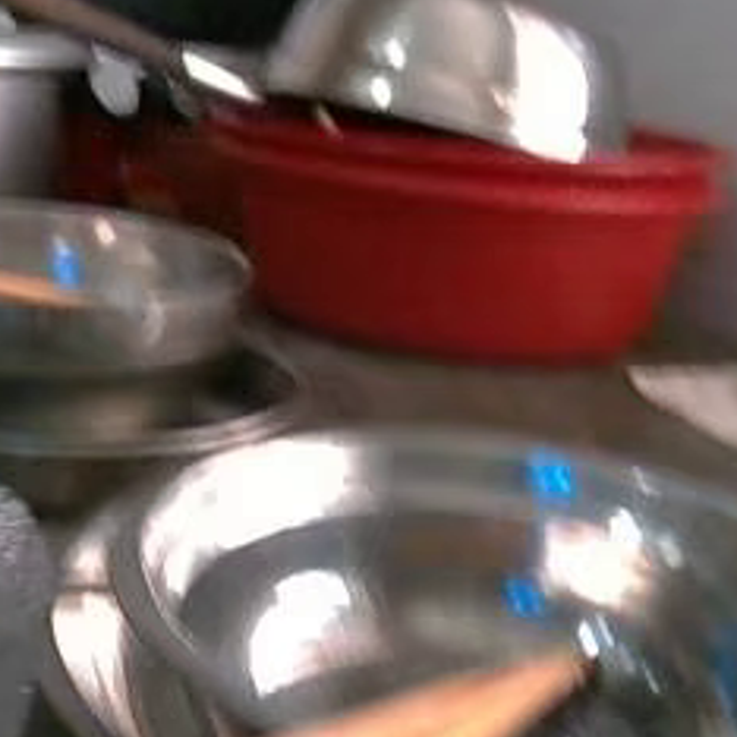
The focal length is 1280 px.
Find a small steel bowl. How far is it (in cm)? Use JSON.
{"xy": [486, 67], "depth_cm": 62.8}
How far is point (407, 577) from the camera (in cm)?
31.9
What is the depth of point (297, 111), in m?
0.642
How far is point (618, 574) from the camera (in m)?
0.314
